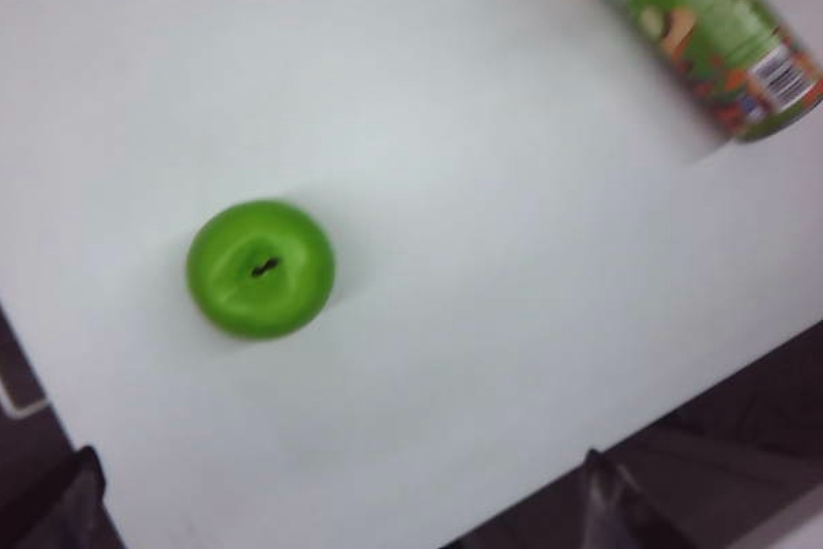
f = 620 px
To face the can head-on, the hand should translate 7 inches right and 0 inches up.
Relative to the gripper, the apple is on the left.
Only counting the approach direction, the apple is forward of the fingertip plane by 8 inches.
